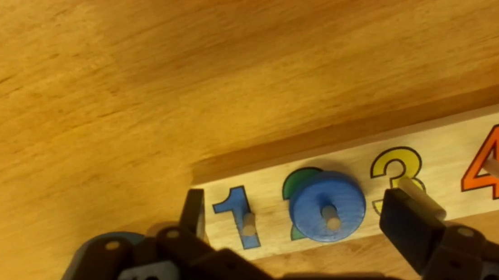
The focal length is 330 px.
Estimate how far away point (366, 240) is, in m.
0.20
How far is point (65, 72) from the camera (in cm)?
16.5
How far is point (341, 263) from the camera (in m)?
0.20
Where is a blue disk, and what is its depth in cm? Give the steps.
Location: (346, 198)
Edges: (294, 227), (360, 189)
Size in the image = √((360 - 294)² + (227 - 189)²) = 76 px
Physical size ≈ 3.8 cm
Depth = focal length × physical size / size in the image = 330 × 3.8 / 76 = 16.5 cm
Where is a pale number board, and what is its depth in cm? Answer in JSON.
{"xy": [269, 212], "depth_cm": 18.0}
